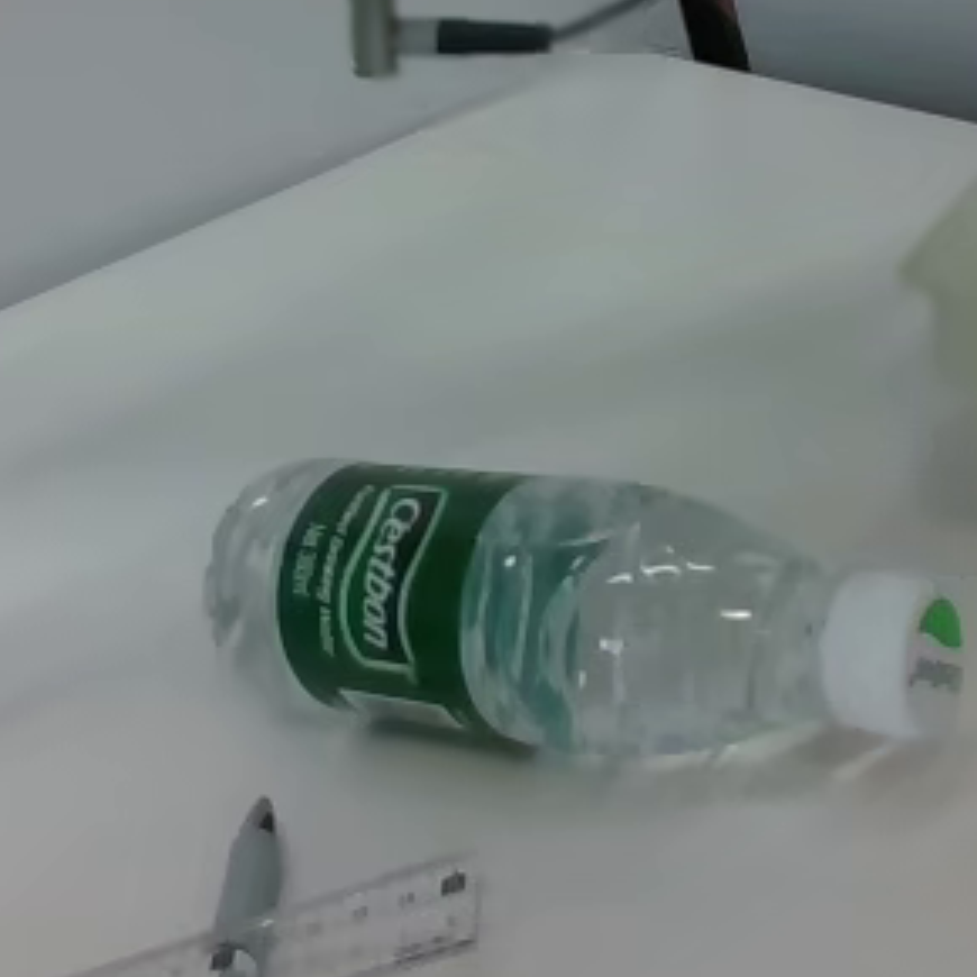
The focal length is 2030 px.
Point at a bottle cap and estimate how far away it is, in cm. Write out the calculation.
Location: (887, 645)
Opposite edges: (891, 574), (891, 736)
Size in pixels = 736 - 574 = 162 px
Actual size ≈ 3.1 cm
Depth = focal length × actual size / size in pixels = 2030 × 3.1 / 162 = 38.8 cm
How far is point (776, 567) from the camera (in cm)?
42.0
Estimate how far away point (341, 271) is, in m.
0.782
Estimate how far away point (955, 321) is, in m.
0.488
